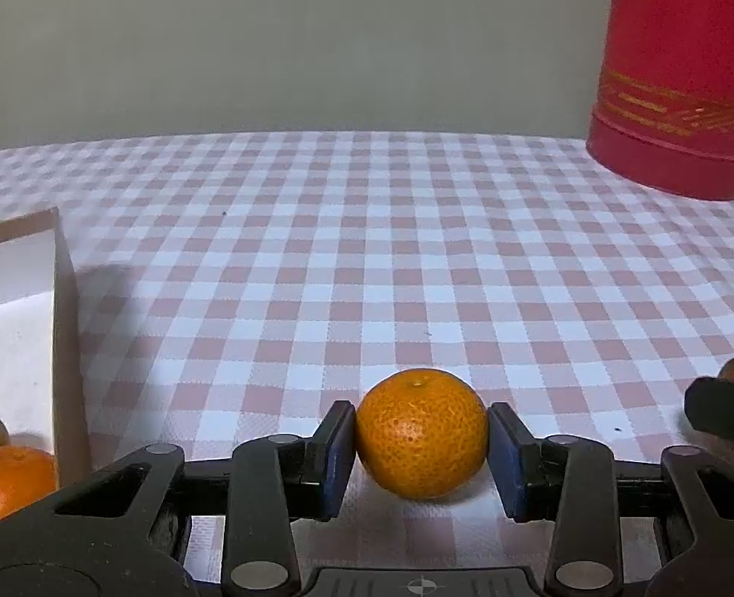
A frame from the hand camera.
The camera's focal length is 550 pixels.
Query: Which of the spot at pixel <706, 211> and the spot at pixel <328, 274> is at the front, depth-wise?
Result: The spot at pixel <328, 274> sits closer.
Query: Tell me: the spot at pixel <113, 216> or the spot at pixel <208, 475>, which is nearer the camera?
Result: The nearer one is the spot at pixel <208, 475>.
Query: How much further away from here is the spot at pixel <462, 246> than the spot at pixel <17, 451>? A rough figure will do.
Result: That's about 6in.
